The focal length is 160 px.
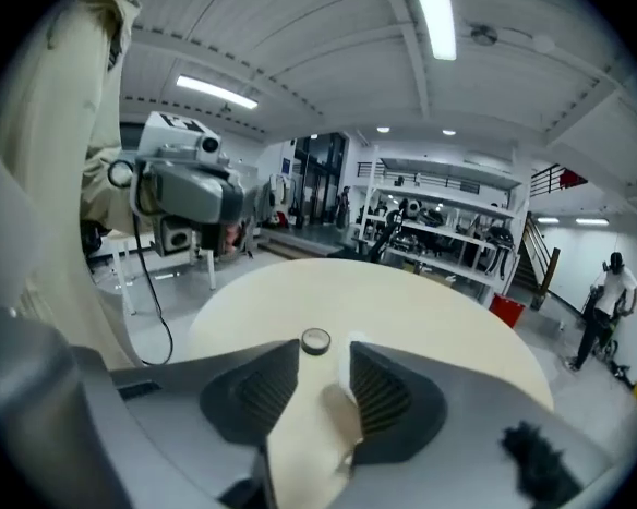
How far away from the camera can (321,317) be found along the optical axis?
413 mm

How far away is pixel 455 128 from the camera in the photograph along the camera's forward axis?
60.77 inches

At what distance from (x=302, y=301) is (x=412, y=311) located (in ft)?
1.16

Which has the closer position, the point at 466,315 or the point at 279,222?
the point at 466,315

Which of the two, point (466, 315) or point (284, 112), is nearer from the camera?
point (466, 315)

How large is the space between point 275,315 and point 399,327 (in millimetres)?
332

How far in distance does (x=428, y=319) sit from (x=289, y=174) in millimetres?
4791

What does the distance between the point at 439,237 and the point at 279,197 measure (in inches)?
148.71

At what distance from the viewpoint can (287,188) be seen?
13.645 feet

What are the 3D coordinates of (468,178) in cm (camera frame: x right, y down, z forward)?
(192.0, -100.5, 156.5)

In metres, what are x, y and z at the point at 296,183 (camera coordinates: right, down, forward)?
(-0.711, -2.240, 4.972)

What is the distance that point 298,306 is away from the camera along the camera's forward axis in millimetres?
449

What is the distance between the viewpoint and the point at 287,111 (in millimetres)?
2398

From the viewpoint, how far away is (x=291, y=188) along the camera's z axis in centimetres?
468.4

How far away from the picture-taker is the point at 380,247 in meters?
1.71

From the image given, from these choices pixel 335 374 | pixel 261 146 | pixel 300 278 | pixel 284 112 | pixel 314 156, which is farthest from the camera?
pixel 314 156

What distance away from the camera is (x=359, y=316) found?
0.43 metres

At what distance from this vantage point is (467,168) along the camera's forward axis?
1.33 metres

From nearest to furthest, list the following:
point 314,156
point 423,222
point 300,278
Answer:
point 300,278 < point 423,222 < point 314,156

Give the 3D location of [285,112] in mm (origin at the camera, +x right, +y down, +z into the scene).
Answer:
(-612, -2556, 2433)

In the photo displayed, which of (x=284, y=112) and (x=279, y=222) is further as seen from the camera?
(x=279, y=222)

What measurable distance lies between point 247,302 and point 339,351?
0.28 m

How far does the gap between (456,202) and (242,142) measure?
4116 millimetres
